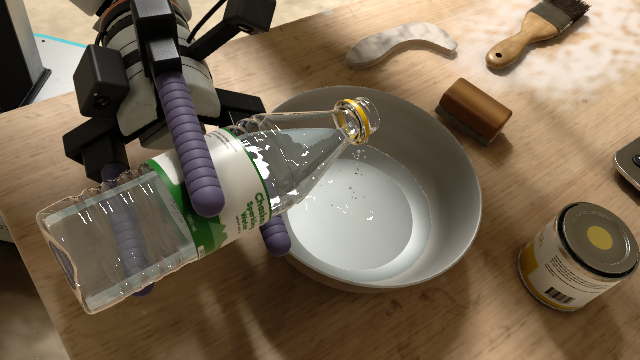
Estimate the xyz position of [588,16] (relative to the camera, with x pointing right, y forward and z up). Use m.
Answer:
(0.379, 0.775, 0.231)

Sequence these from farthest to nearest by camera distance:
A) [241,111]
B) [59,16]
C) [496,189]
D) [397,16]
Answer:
[59,16] > [397,16] > [496,189] > [241,111]

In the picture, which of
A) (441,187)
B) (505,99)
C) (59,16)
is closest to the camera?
(441,187)

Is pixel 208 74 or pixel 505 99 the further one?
pixel 505 99

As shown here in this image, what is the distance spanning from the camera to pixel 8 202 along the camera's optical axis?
456mm

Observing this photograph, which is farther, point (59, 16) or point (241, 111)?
point (59, 16)

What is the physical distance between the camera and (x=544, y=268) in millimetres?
473

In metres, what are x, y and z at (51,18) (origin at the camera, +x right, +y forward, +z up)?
(-0.873, 1.784, 0.525)

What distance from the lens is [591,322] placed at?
0.495m

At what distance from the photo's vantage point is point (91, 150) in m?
0.374

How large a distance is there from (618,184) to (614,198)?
2.3 centimetres

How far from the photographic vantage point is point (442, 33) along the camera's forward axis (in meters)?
0.675

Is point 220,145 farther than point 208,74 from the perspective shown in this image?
No

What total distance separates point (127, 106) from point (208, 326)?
7.25 inches

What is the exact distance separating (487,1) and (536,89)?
0.534 feet

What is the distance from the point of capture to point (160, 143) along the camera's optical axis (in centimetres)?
38.4

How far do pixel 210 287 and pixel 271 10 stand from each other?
22.8cm

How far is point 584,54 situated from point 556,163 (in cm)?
21.1

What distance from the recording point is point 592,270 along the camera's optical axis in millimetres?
445

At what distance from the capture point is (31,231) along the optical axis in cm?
44.5

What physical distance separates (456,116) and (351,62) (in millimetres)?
131

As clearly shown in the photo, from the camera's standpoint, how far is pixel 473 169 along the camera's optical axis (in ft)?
1.567

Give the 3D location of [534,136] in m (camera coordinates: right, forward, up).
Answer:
(0.241, 0.617, 0.049)
